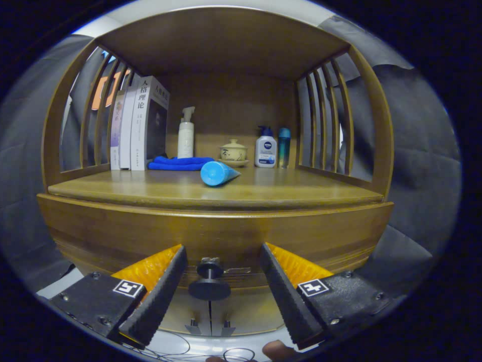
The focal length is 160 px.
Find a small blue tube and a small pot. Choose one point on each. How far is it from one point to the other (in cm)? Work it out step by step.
Small blue tube: pixel (216, 172), depth ≈ 18.7 cm
Small pot: pixel (232, 151), depth ≈ 40.4 cm
Difference in the image plane ≈ 8.2 cm
Depth difference = 40.4 − 18.7 = 21.7 cm
Total distance = √(difference in the image plane² + depth difference²) = √(8.2² + 21.7²) = 23.2 cm
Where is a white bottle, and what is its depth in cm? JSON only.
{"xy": [185, 134], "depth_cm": 40.5}
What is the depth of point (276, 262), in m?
0.105
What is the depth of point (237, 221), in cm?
13.2
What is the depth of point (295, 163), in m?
0.476
